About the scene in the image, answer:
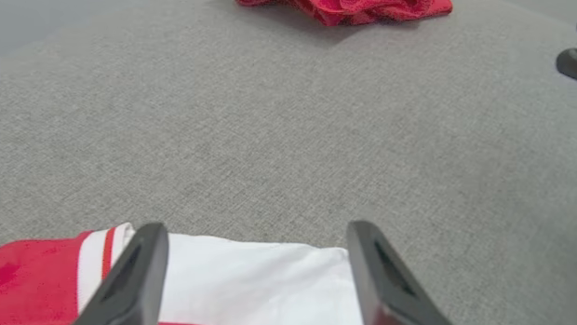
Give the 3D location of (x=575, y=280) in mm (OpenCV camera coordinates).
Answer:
(150, 62, 237)

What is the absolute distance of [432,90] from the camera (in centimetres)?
34.1

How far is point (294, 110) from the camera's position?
303 mm

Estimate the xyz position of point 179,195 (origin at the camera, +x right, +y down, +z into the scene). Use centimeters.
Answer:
(-5.8, 1.7, 23.9)

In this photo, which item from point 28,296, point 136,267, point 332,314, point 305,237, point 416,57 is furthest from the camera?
point 416,57

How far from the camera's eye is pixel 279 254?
0.670 ft

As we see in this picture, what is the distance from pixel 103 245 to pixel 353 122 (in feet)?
0.573

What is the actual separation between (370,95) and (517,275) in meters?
0.152

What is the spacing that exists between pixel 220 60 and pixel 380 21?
15.6 cm

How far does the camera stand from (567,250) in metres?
0.249

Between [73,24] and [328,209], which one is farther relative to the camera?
[73,24]

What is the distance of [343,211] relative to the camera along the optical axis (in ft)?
0.796

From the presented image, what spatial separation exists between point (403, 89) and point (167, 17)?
213 mm

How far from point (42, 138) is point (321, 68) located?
0.197 m

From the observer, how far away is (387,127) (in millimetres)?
301

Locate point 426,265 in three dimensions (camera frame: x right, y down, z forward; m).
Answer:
(0.069, 0.051, 0.226)

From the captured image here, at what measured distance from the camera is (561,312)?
0.728ft

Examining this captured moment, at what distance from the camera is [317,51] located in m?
0.367

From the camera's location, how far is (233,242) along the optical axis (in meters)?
0.208

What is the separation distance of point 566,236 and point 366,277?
8.51 inches

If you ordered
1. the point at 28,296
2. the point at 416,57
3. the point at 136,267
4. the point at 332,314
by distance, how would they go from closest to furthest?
the point at 136,267
the point at 28,296
the point at 332,314
the point at 416,57

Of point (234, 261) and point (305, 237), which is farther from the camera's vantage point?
point (305, 237)

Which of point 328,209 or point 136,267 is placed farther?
point 328,209
